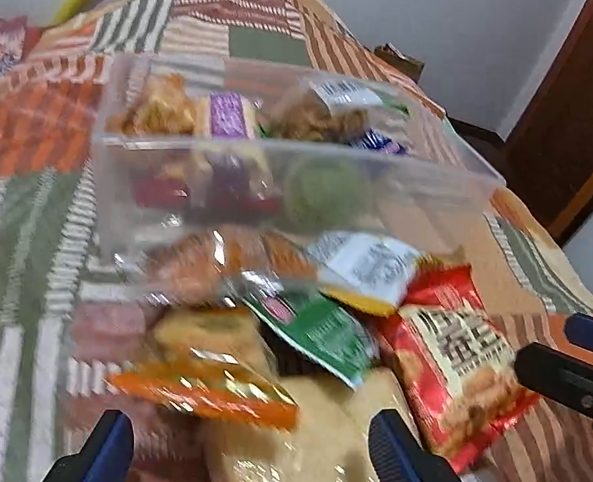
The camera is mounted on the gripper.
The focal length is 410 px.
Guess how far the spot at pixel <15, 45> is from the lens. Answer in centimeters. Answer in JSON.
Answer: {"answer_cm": 69}
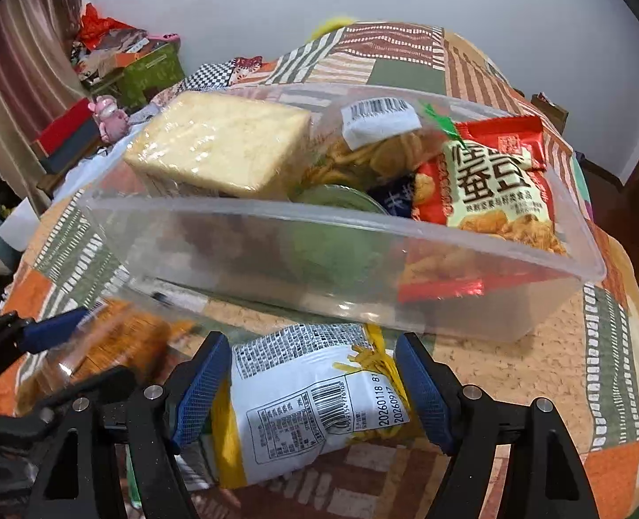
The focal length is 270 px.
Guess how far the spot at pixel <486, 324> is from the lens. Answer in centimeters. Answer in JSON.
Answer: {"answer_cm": 11}
